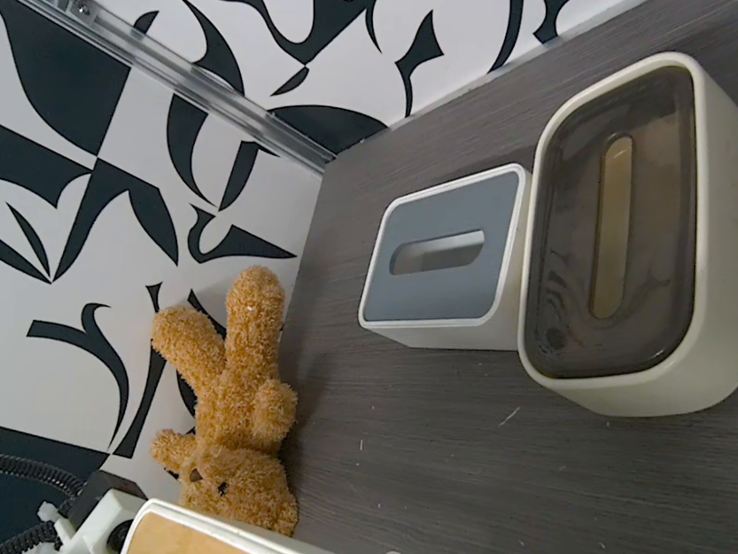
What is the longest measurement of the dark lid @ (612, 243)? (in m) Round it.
It comes to about 0.18 meters.
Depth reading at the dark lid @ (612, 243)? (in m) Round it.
The dark lid @ (612, 243) sits about 0.36 meters away.
